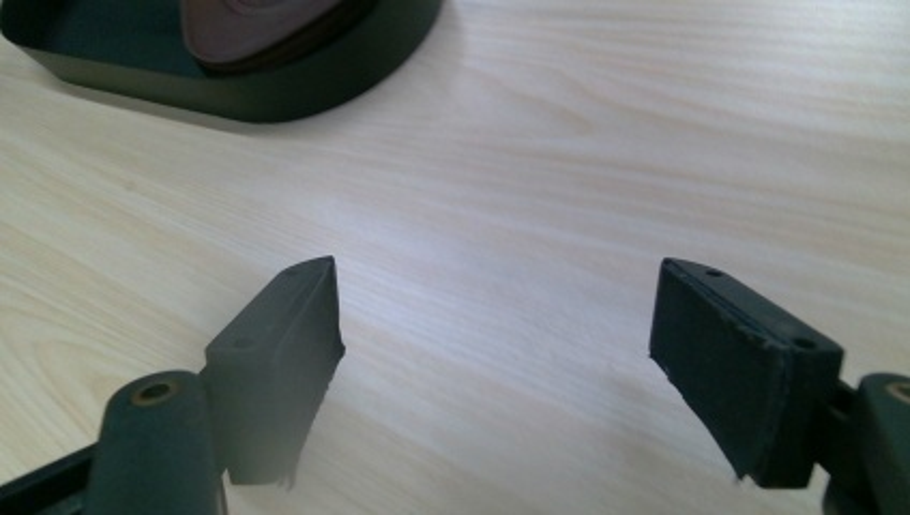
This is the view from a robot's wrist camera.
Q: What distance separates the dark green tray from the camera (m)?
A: 0.286 meters
